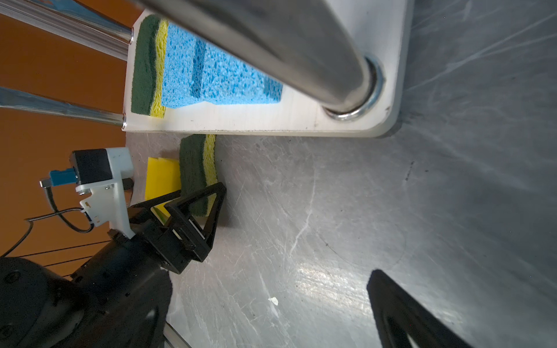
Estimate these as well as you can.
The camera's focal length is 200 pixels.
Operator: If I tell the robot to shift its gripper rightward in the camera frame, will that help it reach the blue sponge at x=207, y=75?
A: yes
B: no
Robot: B
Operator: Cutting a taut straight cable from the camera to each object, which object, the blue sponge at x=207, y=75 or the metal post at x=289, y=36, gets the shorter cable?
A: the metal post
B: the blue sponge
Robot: A
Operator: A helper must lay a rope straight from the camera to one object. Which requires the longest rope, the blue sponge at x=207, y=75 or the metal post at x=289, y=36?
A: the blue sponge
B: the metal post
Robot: A
